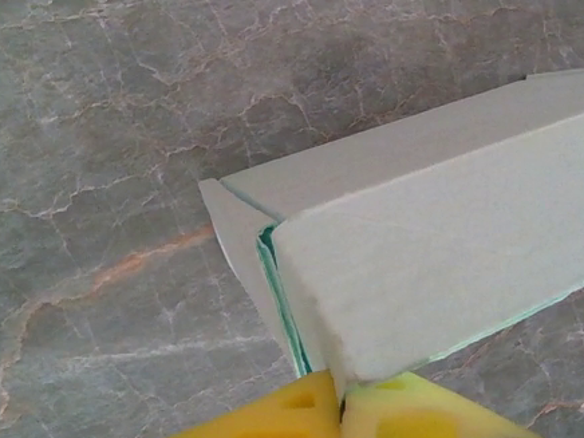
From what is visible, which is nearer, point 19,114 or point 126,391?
point 19,114

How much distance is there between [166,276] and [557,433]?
231 mm

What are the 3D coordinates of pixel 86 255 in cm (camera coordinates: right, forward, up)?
(-7.3, 19.4, -1.3)

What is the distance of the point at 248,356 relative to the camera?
0.221 metres

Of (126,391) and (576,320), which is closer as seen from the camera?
(126,391)

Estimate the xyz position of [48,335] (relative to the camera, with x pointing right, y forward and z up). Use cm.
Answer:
(-8.6, 19.7, -4.1)

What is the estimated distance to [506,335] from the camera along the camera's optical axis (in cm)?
25.8

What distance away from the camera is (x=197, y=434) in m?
0.072

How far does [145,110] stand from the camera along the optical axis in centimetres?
18.8

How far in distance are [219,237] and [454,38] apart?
0.418 ft

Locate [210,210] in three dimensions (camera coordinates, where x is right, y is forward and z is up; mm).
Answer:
(-29, 194, 3)

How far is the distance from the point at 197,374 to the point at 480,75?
172 mm

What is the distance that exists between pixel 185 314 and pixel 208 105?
80 millimetres

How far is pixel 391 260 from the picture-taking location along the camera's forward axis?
9.7 cm

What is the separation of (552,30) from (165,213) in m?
0.187

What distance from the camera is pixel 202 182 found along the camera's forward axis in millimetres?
197

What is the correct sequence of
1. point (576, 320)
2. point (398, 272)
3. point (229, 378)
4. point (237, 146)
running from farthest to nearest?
1. point (576, 320)
2. point (229, 378)
3. point (237, 146)
4. point (398, 272)

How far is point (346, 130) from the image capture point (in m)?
0.210

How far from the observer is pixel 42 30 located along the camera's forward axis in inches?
6.83

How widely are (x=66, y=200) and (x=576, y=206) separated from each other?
0.160m

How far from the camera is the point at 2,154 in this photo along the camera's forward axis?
17.9 cm

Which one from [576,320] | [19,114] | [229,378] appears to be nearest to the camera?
[19,114]

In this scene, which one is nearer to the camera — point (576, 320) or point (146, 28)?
point (146, 28)
